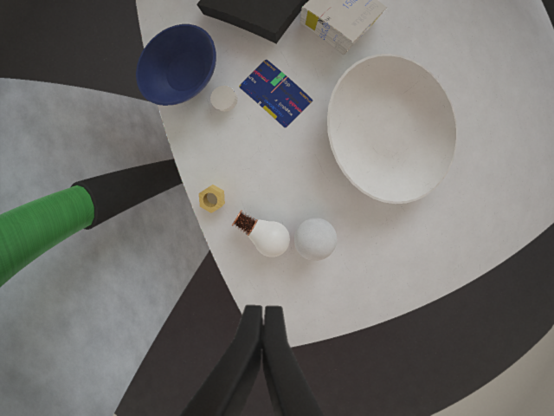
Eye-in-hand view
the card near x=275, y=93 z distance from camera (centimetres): 27.3
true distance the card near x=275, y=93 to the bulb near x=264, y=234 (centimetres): 18.3
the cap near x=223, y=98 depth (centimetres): 26.0
